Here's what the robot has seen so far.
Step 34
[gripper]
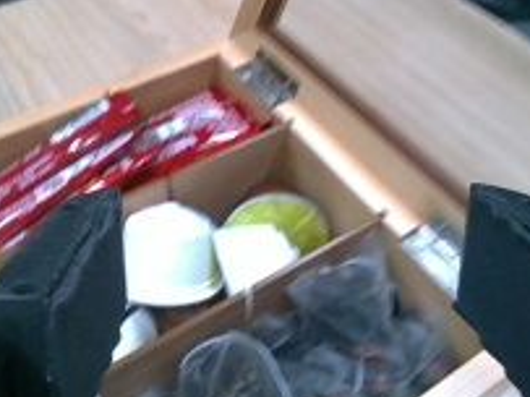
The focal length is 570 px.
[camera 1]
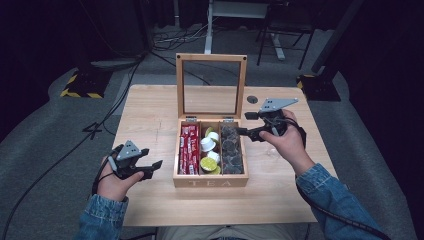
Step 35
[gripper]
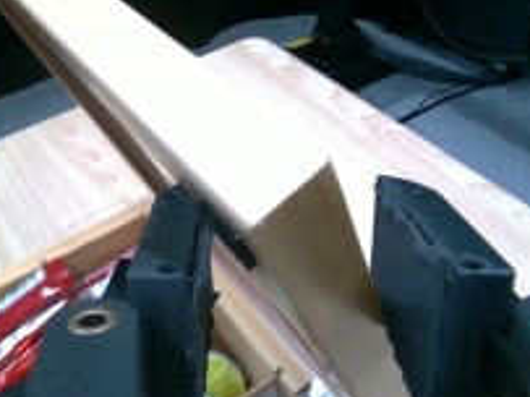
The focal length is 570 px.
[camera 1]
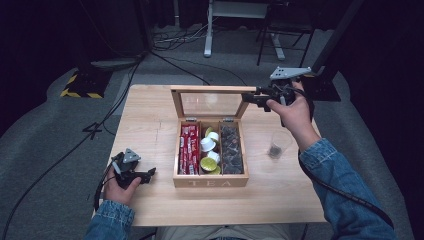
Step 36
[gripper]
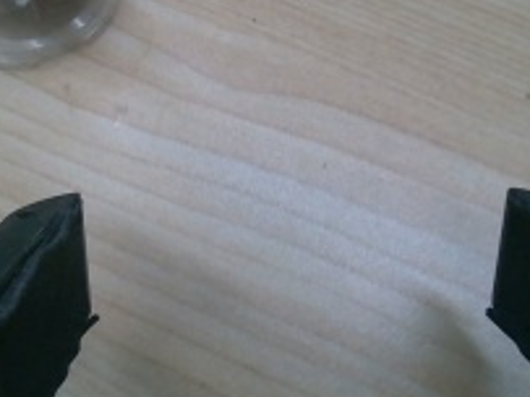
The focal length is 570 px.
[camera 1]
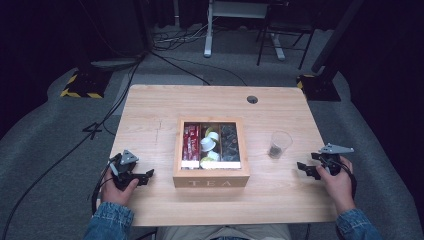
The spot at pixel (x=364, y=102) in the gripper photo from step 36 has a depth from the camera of 138 mm.
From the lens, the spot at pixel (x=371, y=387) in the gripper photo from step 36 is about 109 mm away.
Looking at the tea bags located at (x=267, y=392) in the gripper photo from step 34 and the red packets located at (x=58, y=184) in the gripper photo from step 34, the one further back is the red packets.
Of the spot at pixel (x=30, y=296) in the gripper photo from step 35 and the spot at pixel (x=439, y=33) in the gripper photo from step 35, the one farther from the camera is the spot at pixel (x=439, y=33) in the gripper photo from step 35.
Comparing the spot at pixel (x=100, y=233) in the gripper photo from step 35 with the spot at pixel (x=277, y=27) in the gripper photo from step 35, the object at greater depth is the spot at pixel (x=277, y=27) in the gripper photo from step 35.
